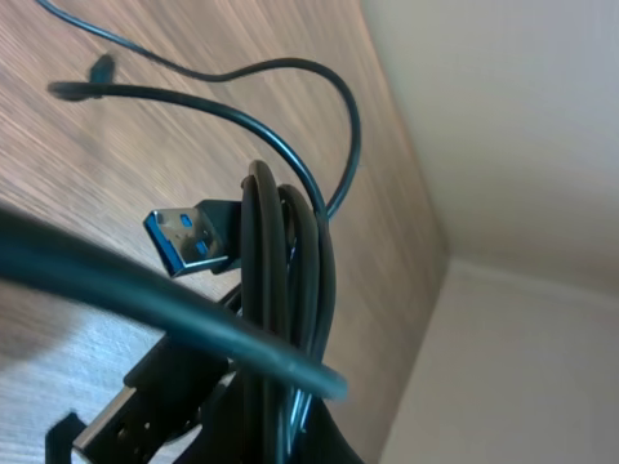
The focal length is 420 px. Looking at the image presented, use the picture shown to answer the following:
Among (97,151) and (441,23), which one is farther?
(441,23)

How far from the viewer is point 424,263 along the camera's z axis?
0.838m

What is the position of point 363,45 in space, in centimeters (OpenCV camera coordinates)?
(6.2, -22.1, 50.1)

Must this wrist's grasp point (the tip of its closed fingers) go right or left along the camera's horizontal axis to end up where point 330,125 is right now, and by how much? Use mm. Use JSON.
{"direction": "right", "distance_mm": 32}

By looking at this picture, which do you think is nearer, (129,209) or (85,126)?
(85,126)

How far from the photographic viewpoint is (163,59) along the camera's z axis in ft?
0.943

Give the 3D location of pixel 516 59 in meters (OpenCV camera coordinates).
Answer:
(0.225, -0.188, 0.473)

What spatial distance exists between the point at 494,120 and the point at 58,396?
567mm

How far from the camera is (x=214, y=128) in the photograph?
1.109ft

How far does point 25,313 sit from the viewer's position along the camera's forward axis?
0.786 ft

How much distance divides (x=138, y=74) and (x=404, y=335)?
691 millimetres

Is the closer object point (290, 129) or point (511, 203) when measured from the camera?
point (290, 129)

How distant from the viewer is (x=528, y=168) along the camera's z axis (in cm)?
62.2

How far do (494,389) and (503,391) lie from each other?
0.016 m

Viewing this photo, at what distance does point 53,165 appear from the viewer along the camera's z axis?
9.41 inches

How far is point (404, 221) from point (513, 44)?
314 mm

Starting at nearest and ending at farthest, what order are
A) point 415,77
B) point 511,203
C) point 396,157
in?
point 415,77 → point 396,157 → point 511,203

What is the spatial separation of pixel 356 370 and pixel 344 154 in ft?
1.143

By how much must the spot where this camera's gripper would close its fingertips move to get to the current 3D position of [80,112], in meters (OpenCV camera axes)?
(-0.133, -0.108, 0.152)

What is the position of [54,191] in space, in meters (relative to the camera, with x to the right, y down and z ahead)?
(-0.155, -0.025, 0.242)

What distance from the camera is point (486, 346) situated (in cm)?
89.2

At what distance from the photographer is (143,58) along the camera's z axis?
0.275 metres

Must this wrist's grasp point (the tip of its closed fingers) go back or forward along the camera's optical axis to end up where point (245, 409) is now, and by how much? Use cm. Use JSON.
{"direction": "back", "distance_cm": 2.7}

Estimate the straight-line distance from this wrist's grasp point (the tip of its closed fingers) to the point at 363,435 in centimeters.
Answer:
72.5

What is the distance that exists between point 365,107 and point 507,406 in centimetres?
64.6

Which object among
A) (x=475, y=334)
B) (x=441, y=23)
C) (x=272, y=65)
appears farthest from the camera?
(x=475, y=334)

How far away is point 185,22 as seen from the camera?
296 mm
